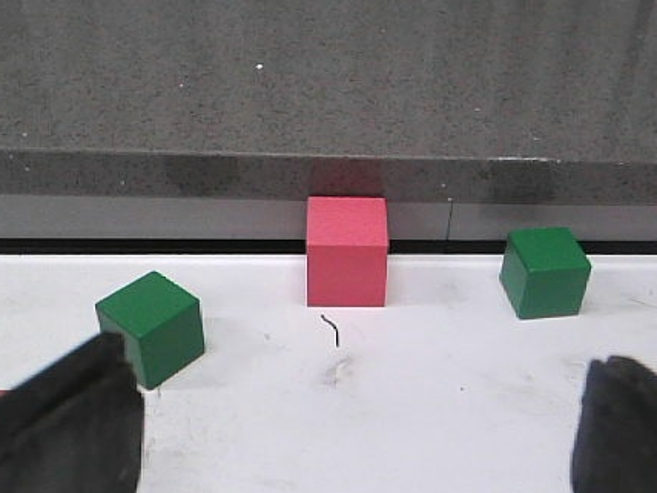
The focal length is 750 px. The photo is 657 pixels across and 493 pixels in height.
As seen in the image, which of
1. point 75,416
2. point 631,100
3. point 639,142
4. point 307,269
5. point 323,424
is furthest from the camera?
point 631,100

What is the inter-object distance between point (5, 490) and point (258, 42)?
69.1 cm

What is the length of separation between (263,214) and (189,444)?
0.201 m

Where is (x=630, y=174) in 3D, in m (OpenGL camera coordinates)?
(0.235, 0.056, -0.574)

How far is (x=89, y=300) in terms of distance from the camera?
58.3cm

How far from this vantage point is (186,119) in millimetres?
611

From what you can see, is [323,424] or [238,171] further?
[238,171]

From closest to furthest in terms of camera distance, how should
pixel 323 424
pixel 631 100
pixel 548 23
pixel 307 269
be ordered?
pixel 323 424 < pixel 307 269 < pixel 631 100 < pixel 548 23

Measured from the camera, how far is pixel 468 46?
73.5cm

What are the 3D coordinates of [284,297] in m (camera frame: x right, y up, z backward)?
(-0.034, -0.039, -0.585)

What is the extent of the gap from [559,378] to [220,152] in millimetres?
296

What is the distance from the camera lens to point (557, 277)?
1.775 ft

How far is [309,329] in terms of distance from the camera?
55.8 centimetres

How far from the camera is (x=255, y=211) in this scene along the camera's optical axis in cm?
60.8

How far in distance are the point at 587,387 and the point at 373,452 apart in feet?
1.248

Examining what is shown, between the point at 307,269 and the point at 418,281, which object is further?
the point at 418,281

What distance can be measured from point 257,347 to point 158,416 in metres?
0.083

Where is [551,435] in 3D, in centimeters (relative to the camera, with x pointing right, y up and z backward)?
(14.4, -12.1, -48.2)

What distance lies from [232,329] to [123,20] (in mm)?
377

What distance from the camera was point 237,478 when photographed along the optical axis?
0.459 m

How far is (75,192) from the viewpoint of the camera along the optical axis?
59.6 cm

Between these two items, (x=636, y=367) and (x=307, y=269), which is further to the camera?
(x=307, y=269)

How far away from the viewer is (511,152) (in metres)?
0.575
